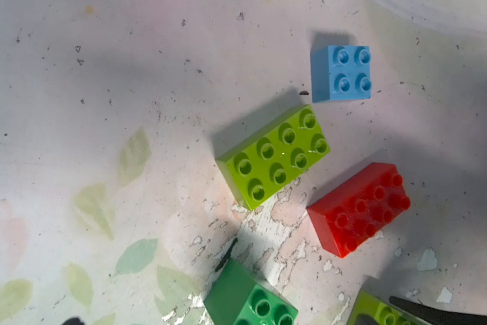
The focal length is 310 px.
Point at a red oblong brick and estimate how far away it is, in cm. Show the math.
Position in the image: (358, 208)
Endpoints: (318, 237), (402, 180)
Size in pixels = sqrt((402 - 318)^2 + (237 - 180)^2) = 102 px
True size: about 6.8 cm
Distance from the camera = focal length * true size / size in pixels = 310 * 6.8 / 102 = 20.7 cm
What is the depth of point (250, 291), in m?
0.163
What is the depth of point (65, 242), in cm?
17.0
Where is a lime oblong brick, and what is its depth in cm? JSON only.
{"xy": [274, 155], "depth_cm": 18.5}
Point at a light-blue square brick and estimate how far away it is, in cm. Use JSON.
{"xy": [341, 73], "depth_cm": 19.8}
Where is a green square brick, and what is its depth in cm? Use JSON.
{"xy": [253, 312], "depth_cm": 16.2}
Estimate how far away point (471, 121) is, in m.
0.259
